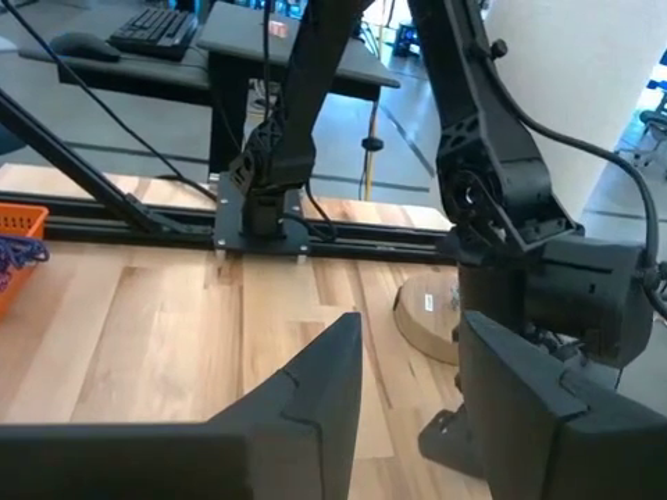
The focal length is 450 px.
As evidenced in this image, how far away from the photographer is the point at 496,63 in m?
0.382

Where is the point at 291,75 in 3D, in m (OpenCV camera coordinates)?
(-0.044, -0.185, 0.486)

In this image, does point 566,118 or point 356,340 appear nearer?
point 356,340

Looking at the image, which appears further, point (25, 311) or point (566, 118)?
point (25, 311)

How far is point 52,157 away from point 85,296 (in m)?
0.158

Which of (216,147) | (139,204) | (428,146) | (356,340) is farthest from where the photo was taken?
(428,146)

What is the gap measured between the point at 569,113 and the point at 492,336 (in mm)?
351

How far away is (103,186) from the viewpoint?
55.5cm

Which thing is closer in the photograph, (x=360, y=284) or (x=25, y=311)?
(x=25, y=311)

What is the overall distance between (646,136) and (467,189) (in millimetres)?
5837

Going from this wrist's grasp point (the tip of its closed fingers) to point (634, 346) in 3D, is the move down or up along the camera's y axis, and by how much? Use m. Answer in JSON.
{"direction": "down", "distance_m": 0.042}

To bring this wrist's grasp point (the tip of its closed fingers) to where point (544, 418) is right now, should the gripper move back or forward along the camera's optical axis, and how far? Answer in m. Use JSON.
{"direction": "back", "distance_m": 0.045}

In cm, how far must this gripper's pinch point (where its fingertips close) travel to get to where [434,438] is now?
24.0

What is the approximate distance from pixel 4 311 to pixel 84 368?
0.347 feet

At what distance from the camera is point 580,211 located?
42.6cm

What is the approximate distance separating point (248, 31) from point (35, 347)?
96.4 centimetres

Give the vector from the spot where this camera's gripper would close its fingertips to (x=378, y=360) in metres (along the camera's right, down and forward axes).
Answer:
(0.032, 0.105, 0.397)

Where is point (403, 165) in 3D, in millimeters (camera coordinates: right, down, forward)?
(526, -621, 3309)

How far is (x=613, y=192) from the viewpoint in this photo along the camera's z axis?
378.7cm

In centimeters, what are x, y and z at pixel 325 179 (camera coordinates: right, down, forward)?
(-3.9, -44.2, 286.9)

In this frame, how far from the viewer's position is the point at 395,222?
0.764 metres

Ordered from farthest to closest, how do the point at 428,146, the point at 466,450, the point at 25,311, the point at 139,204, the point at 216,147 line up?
the point at 428,146
the point at 216,147
the point at 139,204
the point at 25,311
the point at 466,450

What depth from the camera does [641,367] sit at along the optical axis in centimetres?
191.2

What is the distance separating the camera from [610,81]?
34.9 cm

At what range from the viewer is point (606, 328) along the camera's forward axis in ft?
0.846

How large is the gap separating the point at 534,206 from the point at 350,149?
314.3 cm

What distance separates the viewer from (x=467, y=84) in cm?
31.9
